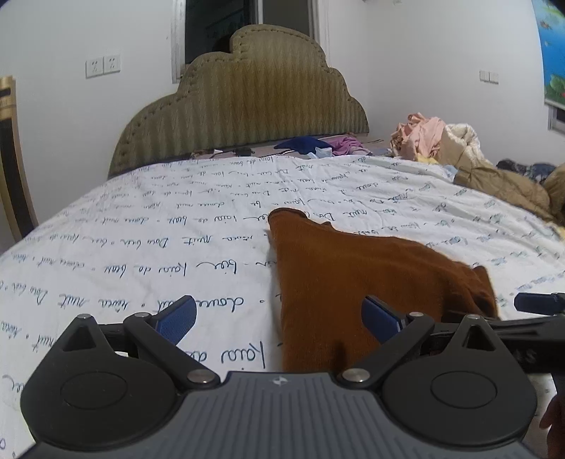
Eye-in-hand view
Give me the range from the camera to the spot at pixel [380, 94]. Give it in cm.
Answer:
206 centimetres
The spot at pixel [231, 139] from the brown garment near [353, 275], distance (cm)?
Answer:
132 centimetres
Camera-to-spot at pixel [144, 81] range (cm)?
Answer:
99 centimetres
